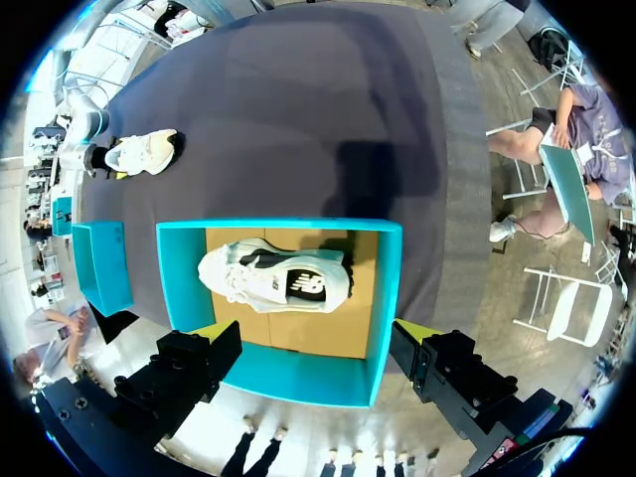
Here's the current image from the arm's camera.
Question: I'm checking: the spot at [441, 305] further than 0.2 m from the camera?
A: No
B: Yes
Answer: B

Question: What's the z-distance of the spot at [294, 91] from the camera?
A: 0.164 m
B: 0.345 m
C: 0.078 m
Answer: B

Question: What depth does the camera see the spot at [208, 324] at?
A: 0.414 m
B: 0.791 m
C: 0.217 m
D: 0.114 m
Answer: A

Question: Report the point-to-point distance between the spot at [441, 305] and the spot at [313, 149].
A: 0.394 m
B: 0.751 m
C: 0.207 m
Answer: A

